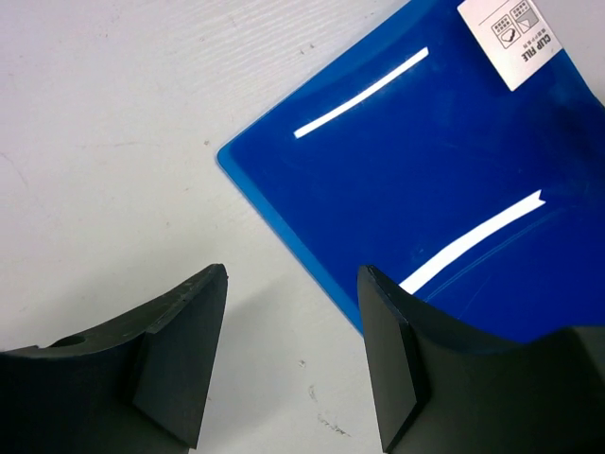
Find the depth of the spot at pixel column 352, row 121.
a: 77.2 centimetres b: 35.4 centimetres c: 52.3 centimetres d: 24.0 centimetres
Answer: d: 24.0 centimetres
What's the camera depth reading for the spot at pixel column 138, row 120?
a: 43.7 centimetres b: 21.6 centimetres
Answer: b: 21.6 centimetres
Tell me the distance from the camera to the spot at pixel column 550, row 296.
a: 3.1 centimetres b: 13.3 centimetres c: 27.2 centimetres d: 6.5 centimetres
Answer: c: 27.2 centimetres
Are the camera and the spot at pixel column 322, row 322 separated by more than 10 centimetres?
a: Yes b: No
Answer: a: Yes
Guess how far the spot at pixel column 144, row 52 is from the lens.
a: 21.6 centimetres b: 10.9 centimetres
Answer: a: 21.6 centimetres
